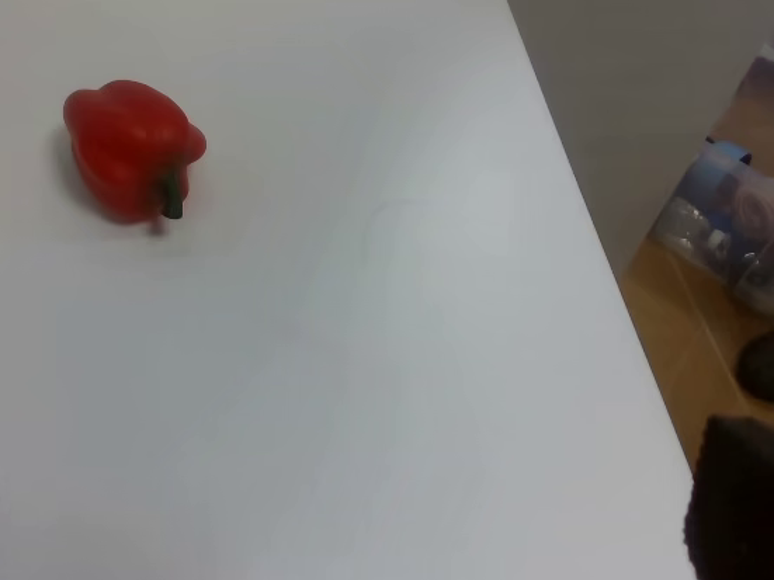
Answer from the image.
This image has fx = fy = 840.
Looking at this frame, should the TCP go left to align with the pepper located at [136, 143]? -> Yes.
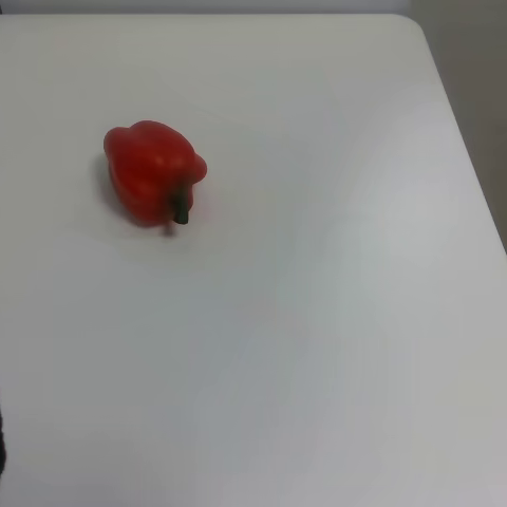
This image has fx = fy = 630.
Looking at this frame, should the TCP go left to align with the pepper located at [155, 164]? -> Yes.
